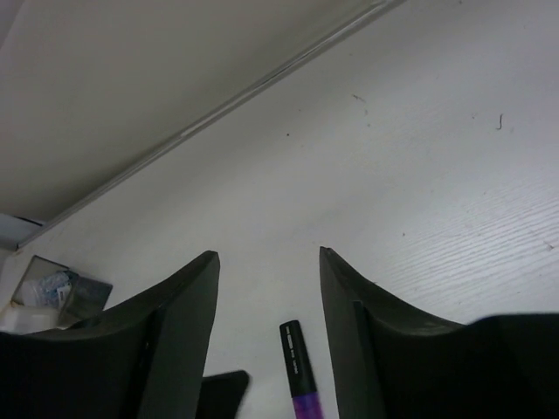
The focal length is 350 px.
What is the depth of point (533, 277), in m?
0.288
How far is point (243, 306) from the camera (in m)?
0.417
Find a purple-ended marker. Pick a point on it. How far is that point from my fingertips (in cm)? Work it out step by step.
Where the fingertips would meet: pixel (268, 256), depth ≈ 14.9 cm
Purple-ended marker: pixel (298, 364), depth ≈ 34.3 cm
Ahead = object depth − fingertip depth = 34.3 − 14.9 = 19.4 cm
Right of the fingertips ≈ 2.2 cm
Down from the fingertips ≈ 13.3 cm
Total distance = √(ahead² + right² + down²) = √(19.4² + 2.2² + 13.3²) = 23.6 cm
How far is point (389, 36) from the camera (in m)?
0.473
